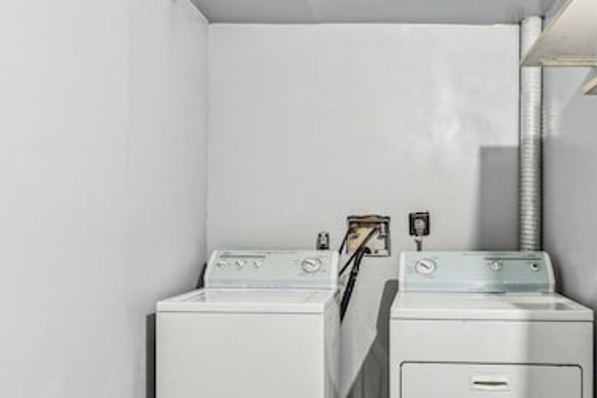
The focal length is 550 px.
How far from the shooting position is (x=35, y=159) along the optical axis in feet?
5.09

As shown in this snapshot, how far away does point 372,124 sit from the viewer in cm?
274

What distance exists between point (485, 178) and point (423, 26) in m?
0.82

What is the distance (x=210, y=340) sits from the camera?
81.1 inches

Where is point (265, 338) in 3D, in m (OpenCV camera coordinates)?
(-0.12, 0.52, 2.02)

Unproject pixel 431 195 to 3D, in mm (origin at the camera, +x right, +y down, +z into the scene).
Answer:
(664, -16, 2676)

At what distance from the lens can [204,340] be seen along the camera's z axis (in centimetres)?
206

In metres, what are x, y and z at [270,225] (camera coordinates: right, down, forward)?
(-0.13, 0.14, 2.80)

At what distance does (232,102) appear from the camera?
113 inches

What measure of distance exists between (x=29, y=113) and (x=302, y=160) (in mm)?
1442

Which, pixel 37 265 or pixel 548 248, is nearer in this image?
pixel 37 265

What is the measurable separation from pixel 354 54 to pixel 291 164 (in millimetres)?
632

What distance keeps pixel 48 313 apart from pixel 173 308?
56cm

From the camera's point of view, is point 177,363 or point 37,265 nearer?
point 37,265

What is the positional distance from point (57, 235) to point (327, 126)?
1.49m

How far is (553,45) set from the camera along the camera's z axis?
1579 mm

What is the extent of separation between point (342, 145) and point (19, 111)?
1.55 meters

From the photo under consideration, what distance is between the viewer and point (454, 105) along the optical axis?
8.81ft

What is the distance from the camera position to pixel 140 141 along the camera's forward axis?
2.12 m

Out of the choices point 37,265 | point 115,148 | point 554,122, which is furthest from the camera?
point 554,122

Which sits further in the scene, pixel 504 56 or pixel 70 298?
pixel 504 56

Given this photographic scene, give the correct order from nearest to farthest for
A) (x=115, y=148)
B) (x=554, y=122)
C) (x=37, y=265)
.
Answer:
(x=37, y=265)
(x=115, y=148)
(x=554, y=122)

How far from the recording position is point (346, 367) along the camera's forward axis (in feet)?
8.84
